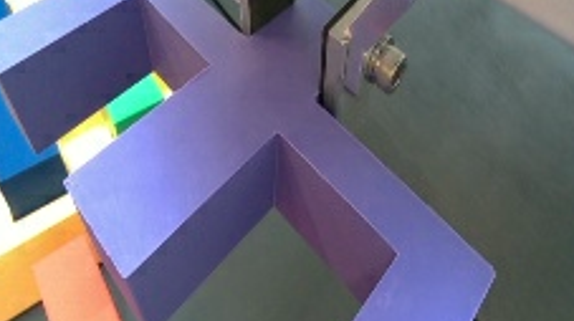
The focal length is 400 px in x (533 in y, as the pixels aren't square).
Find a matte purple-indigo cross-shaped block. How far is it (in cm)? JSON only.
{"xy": [244, 132], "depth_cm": 11.8}
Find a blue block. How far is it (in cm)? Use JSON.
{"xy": [29, 180], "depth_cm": 24.3}
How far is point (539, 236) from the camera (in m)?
0.270
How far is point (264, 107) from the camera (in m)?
0.124
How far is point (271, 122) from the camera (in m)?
0.121
